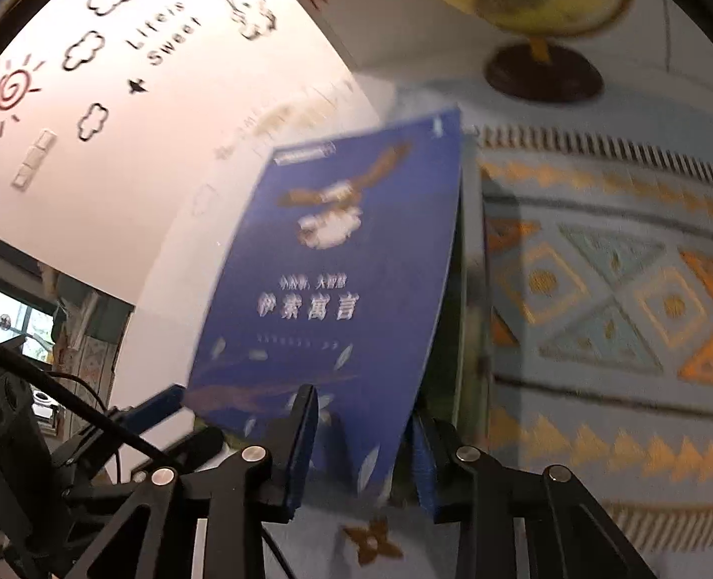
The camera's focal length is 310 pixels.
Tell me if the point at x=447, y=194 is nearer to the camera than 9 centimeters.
Nope.
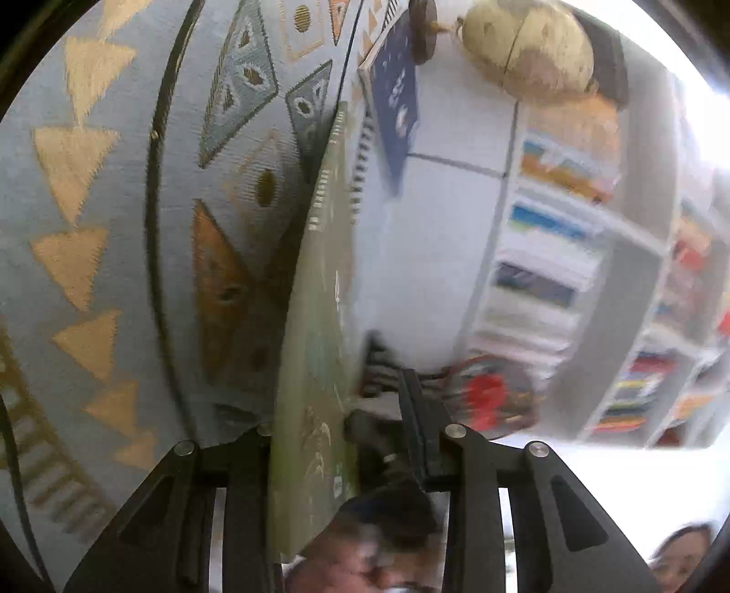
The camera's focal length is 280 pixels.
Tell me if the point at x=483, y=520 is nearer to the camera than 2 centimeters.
Nope.
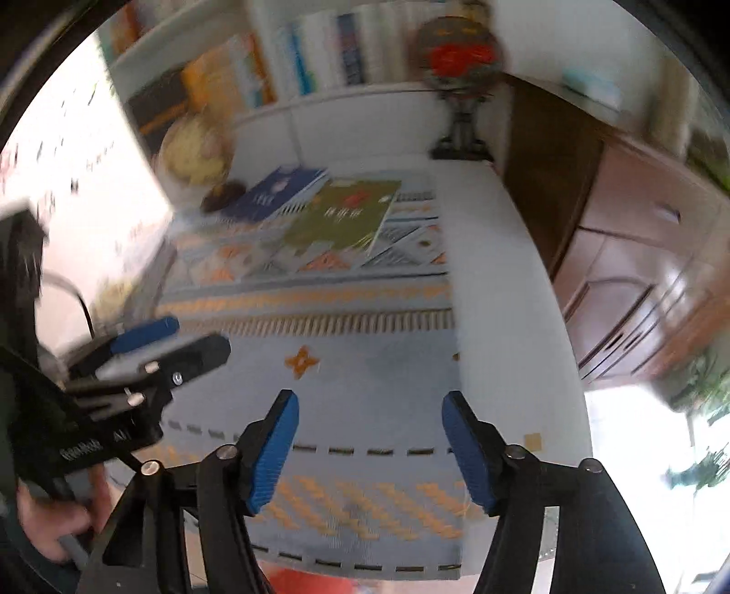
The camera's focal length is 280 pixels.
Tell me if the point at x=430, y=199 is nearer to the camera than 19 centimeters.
Nope.
